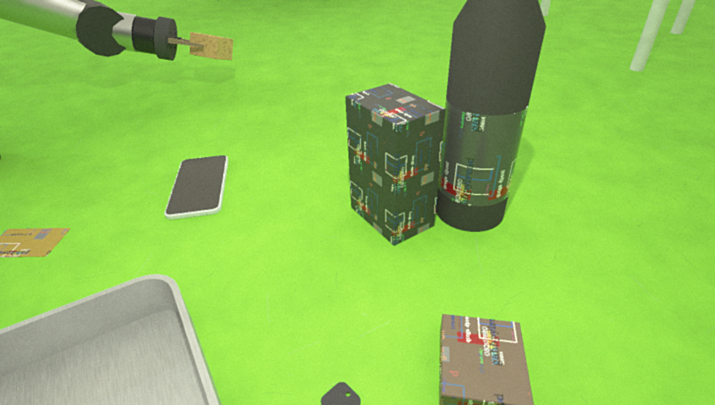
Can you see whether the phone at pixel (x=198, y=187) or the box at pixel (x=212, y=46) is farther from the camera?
the box
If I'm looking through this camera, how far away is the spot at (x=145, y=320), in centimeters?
roughly 41.8 cm
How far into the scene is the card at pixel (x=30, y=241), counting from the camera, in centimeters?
roughly 52.6 cm
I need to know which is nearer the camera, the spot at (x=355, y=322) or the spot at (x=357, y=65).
the spot at (x=355, y=322)
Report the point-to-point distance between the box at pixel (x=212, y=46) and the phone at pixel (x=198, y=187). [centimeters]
roughly 36.1 cm
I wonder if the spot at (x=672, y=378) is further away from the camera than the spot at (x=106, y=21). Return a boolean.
false
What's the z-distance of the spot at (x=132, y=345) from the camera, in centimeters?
roughly 39.5 cm
